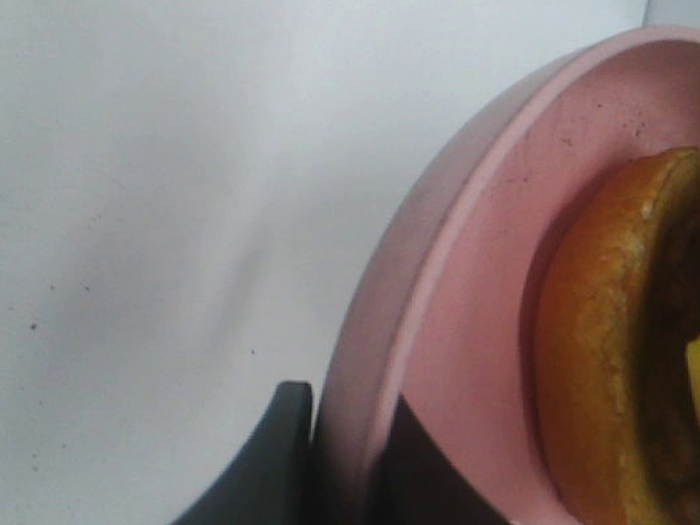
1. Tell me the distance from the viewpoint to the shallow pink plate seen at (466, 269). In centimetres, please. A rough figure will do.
~14cm
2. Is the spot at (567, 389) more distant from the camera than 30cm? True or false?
false
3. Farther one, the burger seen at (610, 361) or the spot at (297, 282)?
the spot at (297, 282)
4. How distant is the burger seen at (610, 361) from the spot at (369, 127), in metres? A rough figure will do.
~0.17m
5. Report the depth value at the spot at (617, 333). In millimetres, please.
~137mm
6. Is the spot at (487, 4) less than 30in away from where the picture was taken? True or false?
true
